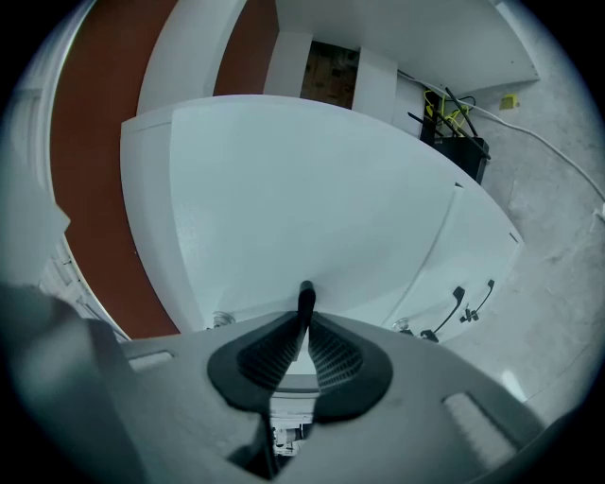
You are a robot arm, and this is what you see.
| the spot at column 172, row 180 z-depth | 2.7 inches |
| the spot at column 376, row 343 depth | 2.2 inches |
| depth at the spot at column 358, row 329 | 2.8 inches |
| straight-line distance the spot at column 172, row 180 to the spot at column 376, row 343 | 5.8 inches |
